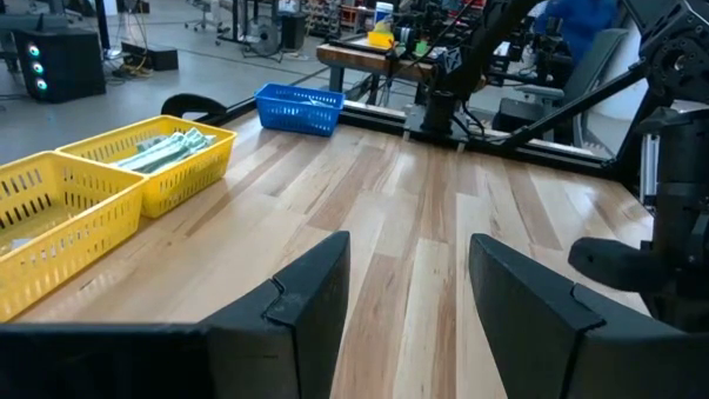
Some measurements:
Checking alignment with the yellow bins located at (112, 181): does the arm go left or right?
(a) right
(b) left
(b)
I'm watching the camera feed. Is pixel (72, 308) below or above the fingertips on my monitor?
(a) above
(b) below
(b)
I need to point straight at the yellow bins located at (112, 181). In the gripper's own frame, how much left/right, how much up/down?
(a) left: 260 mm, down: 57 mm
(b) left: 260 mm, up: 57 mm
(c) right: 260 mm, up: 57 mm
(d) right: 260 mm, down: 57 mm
(a)
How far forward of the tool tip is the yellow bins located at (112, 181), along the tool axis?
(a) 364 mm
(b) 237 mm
(b)
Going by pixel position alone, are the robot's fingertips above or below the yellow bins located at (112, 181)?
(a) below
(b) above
(a)
